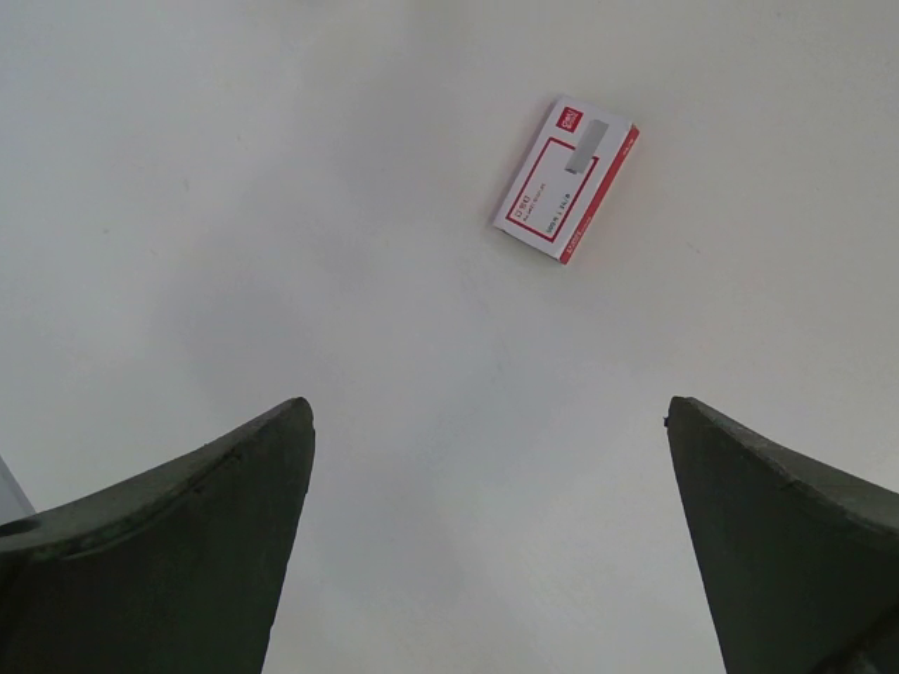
camera range to the red-and-white box at (583,147):
27.8cm
physical length of the red-and-white box at (583,147):
6.9cm
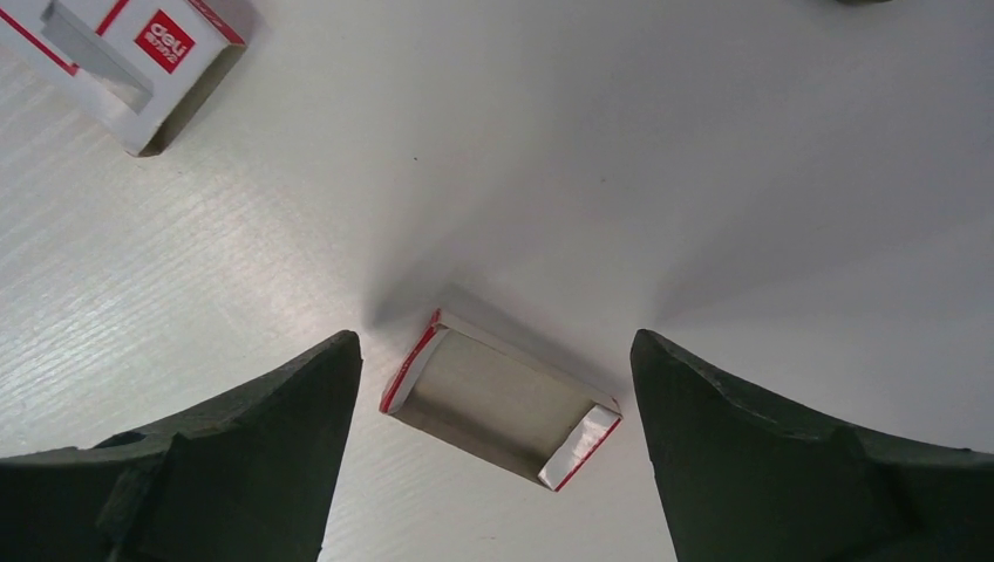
camera range to the red-and-white box at (474,392):
16.6cm
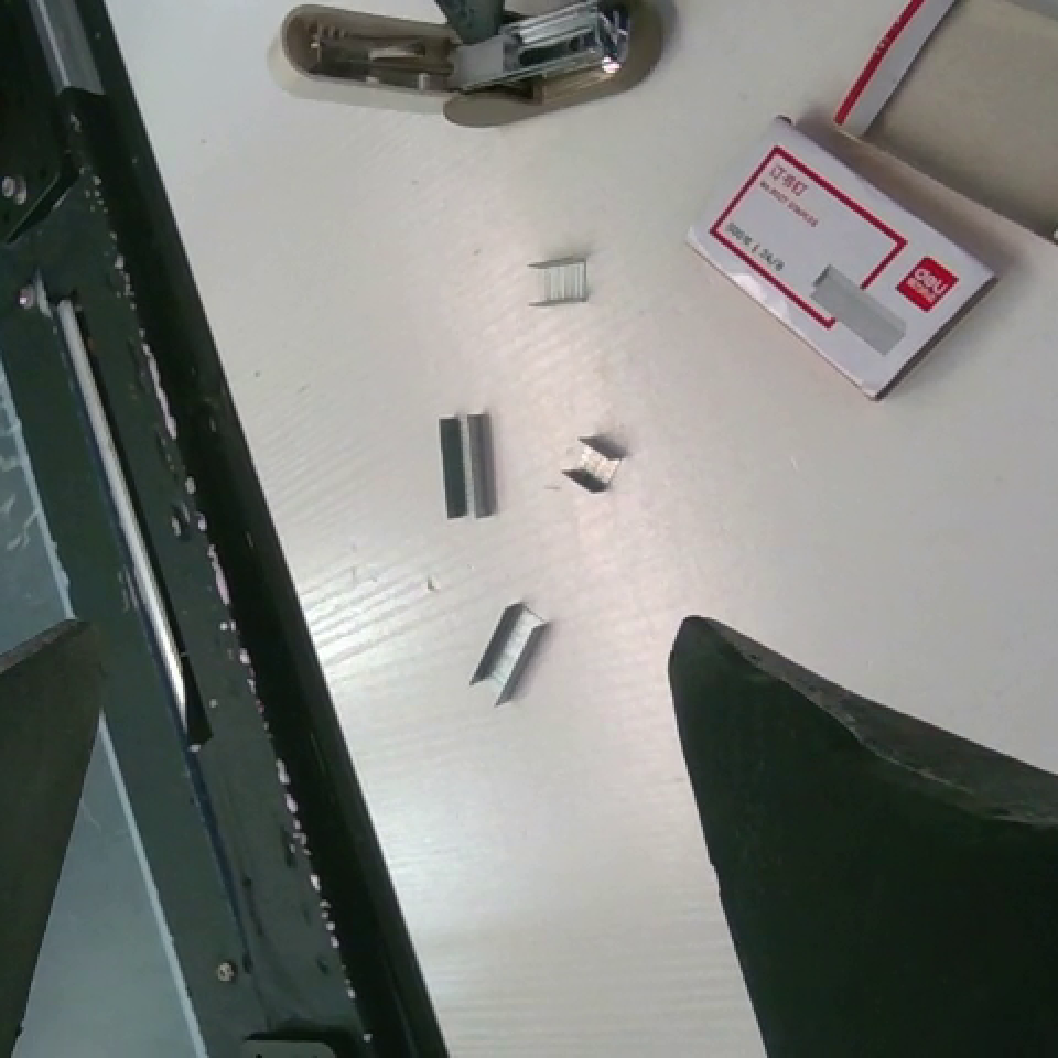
camera range to the box at (865,281):
23.4cm
